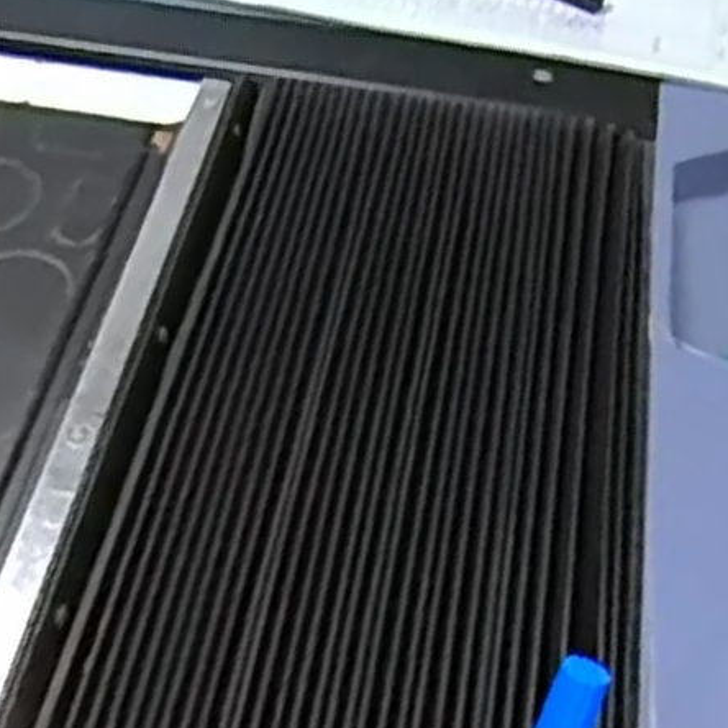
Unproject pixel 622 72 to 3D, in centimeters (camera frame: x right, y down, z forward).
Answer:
(11.0, -12.4, 53.3)

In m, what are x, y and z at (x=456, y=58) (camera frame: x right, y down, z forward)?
(0.039, -0.131, 0.539)

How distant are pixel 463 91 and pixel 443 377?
0.508 feet

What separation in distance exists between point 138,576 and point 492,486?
0.113 m

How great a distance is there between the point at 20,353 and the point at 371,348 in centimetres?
12.0

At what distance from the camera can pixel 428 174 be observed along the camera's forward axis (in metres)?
0.500

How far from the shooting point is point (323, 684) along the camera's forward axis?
1.225 feet

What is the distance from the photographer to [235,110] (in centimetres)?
52.5

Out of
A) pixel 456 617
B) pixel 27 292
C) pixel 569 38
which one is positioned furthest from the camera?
pixel 569 38

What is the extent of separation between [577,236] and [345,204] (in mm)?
90

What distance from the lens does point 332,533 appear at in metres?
0.403

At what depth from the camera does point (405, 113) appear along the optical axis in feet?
1.708

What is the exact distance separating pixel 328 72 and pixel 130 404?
183 mm

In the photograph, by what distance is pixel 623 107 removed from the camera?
0.523 metres

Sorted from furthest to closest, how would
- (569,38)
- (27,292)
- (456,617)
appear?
(569,38)
(27,292)
(456,617)

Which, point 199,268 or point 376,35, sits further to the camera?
point 376,35

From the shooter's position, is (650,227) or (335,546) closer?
(335,546)

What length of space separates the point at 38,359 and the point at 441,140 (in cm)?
18.0

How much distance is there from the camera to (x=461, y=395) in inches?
17.02

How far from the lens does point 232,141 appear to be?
515 mm

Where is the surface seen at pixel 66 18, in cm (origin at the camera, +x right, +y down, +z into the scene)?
(-12.9, -15.0, 55.5)

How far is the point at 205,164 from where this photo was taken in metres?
0.506

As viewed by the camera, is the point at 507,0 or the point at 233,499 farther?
the point at 507,0
